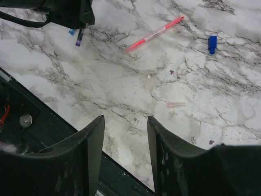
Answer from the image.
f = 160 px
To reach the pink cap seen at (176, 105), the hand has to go right.
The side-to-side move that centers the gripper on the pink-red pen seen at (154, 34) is 54 mm to the right.
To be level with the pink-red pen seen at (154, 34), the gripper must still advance 230 mm.
